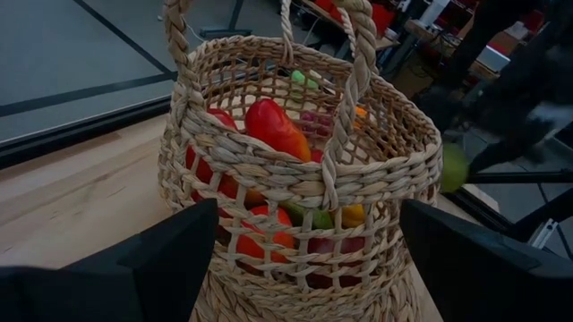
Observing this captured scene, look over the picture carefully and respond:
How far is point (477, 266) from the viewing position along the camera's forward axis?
7.0 cm

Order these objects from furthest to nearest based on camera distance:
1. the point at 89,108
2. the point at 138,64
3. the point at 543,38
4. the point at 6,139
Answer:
the point at 138,64, the point at 89,108, the point at 543,38, the point at 6,139

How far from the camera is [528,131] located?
393mm

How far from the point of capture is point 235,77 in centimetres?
39.1

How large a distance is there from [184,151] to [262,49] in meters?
0.227

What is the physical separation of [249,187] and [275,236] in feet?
0.155

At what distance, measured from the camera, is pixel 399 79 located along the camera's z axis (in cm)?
252.6

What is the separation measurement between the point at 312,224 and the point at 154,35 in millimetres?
2749

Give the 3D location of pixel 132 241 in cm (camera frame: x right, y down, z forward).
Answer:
(-3.8, 1.9, 7.0)

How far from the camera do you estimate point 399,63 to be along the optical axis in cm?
249.8

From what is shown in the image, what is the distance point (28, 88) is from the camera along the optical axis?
146.5cm

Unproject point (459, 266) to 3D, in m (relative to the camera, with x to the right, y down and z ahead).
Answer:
(0.045, 0.027, 0.076)

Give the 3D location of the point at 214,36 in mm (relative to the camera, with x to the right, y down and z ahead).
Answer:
(-756, -1301, 2946)

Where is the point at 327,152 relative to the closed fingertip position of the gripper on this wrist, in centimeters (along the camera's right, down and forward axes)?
(1.4, -2.6, 7.0)

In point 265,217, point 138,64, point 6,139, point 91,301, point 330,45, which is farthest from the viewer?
point 330,45

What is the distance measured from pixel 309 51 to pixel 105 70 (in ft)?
6.321

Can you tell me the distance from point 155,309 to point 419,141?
0.975ft

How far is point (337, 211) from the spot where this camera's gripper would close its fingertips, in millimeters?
85

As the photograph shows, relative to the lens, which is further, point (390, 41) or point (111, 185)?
point (390, 41)

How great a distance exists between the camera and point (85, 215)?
0.322 meters

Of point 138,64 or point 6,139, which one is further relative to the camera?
point 138,64

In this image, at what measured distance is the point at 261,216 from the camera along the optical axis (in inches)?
7.67

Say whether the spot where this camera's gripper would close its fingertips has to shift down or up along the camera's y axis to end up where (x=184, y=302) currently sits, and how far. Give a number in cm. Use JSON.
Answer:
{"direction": "down", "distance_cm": 2.0}

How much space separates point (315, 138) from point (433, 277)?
15.64 inches

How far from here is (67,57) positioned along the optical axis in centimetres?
176.3

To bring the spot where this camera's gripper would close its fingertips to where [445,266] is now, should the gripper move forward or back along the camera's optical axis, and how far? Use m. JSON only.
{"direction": "back", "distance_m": 0.028}
